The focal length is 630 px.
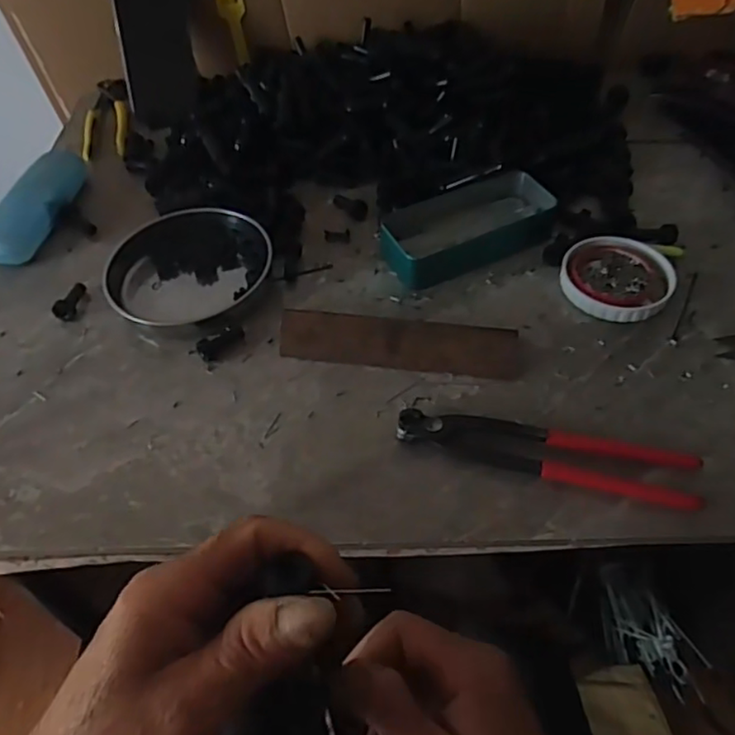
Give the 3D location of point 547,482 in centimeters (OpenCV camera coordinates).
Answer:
(12.0, 7.7, 42.0)

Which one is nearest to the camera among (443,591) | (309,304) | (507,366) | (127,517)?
(127,517)

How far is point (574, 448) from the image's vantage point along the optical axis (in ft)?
1.42

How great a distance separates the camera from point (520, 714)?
25.7 centimetres

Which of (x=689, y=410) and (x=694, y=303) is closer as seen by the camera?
(x=689, y=410)

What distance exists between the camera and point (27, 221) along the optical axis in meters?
0.60

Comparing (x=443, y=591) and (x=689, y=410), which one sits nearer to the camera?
(x=689, y=410)

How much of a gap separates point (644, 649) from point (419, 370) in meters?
0.85

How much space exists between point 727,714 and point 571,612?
0.28m

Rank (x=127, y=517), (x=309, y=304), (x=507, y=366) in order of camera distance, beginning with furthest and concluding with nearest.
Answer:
1. (x=309, y=304)
2. (x=507, y=366)
3. (x=127, y=517)

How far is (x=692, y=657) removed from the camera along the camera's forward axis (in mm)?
1001

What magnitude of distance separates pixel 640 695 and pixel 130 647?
110.4cm

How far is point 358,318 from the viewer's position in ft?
1.61

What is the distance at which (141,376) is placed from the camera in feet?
1.64

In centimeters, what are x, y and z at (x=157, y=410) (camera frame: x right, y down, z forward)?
(-15.9, 3.2, 47.7)

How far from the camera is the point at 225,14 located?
0.75 meters

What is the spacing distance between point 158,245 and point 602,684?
980 mm

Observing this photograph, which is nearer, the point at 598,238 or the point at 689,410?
the point at 689,410

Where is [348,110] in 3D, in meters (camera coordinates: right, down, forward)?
(-0.019, -0.269, 0.661)

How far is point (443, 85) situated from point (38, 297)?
449 millimetres

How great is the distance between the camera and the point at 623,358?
1.619ft

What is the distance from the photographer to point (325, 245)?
1.931 ft

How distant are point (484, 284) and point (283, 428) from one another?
219 millimetres
